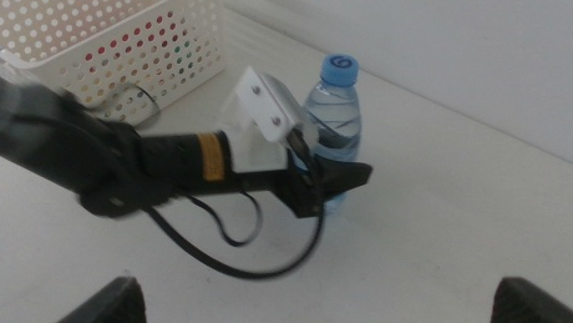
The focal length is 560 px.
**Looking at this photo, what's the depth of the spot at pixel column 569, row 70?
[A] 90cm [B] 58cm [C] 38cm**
[B]

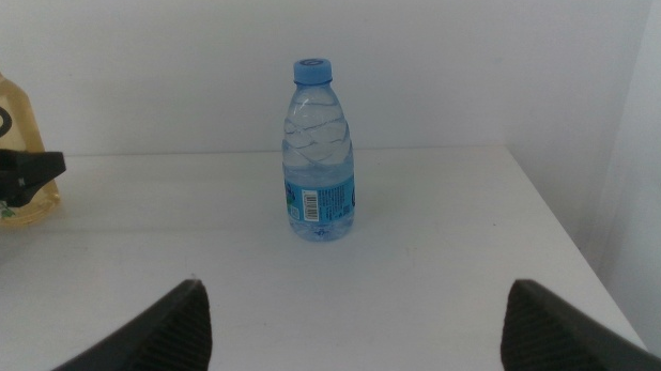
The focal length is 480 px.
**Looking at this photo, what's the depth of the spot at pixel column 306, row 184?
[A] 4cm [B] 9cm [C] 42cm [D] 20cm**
[C]

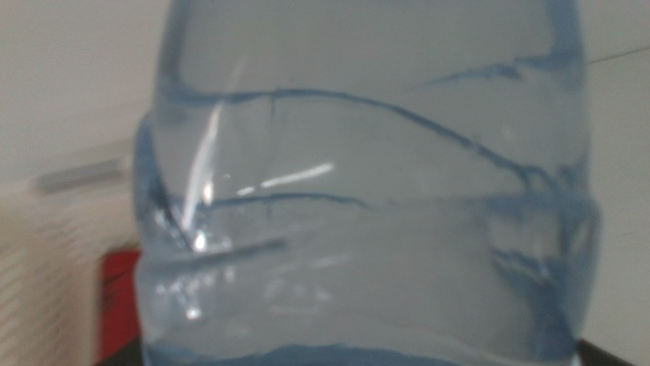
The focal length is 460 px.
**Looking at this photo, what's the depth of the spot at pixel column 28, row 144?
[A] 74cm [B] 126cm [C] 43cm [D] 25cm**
[C]

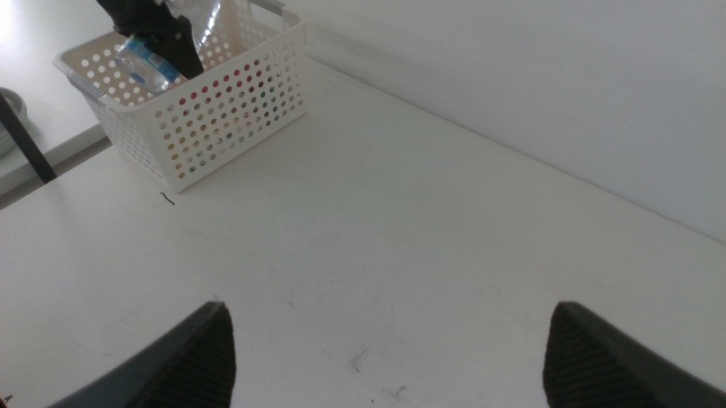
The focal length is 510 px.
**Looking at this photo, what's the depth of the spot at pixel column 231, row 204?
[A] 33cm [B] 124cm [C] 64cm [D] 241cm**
[C]

